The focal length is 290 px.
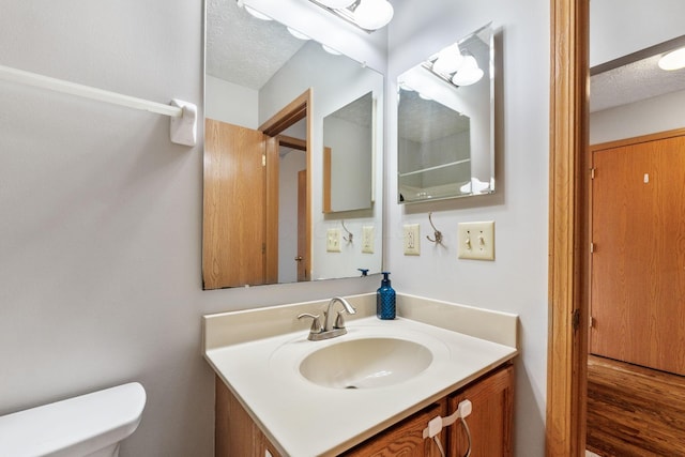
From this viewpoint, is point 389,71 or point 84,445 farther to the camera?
point 389,71

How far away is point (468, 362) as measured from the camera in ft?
2.49

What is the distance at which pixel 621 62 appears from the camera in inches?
46.8

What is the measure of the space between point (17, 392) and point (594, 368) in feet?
11.1

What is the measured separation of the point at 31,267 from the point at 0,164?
22cm

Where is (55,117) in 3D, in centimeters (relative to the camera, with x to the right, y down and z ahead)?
(-66, -25, 66)

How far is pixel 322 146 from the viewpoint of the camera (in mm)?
1140

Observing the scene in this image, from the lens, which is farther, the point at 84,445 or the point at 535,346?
the point at 535,346

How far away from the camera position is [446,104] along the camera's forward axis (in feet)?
3.48

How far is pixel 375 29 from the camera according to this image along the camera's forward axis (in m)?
1.14

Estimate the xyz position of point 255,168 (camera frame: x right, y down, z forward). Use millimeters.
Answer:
(-289, -199, 954)

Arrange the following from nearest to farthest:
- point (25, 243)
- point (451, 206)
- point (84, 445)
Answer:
point (84, 445)
point (25, 243)
point (451, 206)

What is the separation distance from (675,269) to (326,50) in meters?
3.04

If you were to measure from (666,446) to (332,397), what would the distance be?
2.07m

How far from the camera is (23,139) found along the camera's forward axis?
62 cm

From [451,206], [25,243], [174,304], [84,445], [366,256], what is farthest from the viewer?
[366,256]

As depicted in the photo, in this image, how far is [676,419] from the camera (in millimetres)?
1712

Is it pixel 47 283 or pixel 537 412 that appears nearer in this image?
pixel 47 283

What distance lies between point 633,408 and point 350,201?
2262 mm

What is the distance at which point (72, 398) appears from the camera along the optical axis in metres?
0.65

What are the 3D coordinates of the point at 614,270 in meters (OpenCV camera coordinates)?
(2.39, 0.37, 2.52)

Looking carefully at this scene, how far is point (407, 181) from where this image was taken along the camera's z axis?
47.0 inches

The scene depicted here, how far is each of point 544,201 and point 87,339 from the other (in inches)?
48.6
